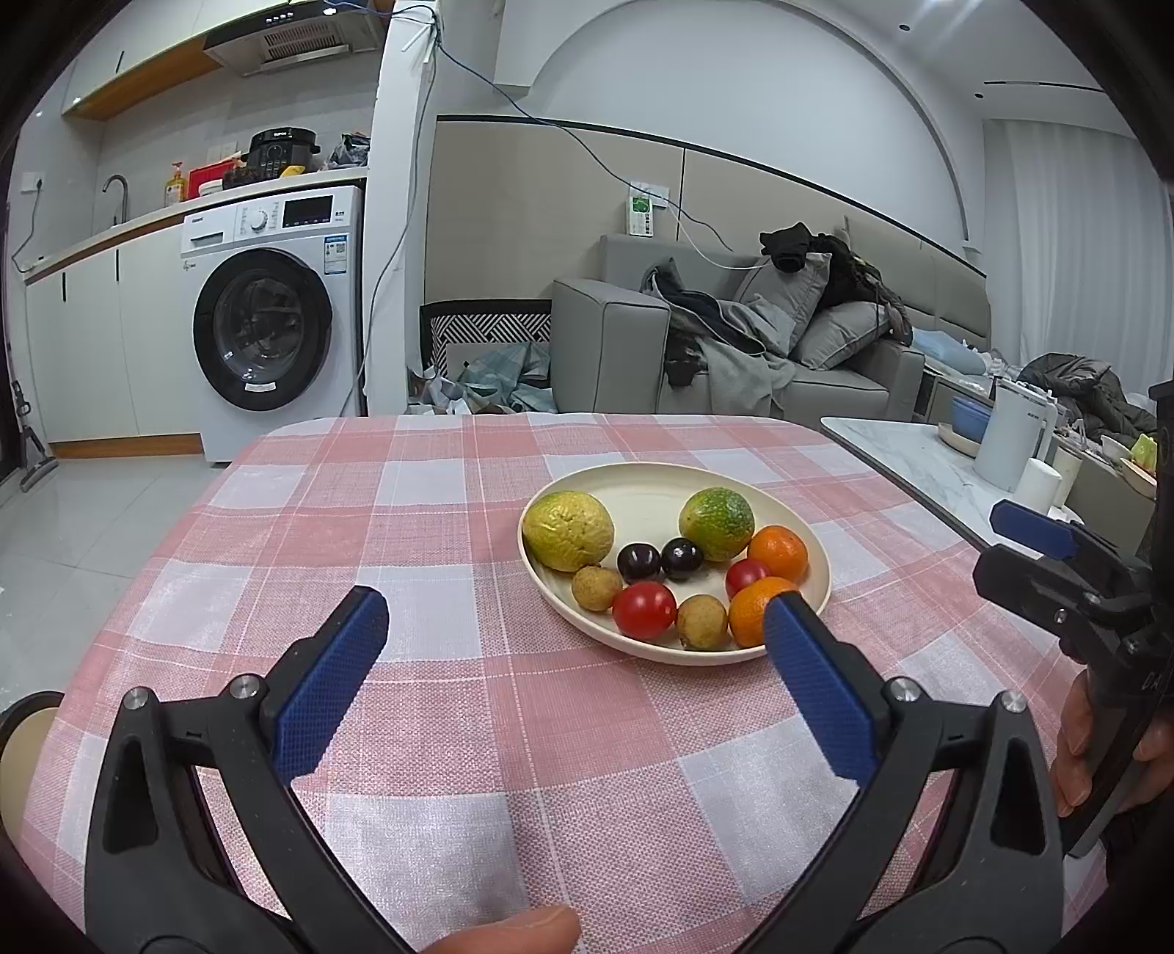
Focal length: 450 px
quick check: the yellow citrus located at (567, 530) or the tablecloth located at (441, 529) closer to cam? The yellow citrus.
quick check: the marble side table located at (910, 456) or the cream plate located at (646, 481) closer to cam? The cream plate.
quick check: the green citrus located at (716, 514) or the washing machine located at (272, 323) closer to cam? The green citrus.
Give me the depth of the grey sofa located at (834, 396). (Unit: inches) 51.1 inches.
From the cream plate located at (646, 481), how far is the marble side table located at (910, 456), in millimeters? 777 millimeters.
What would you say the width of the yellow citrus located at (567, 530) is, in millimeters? 51 millimeters.
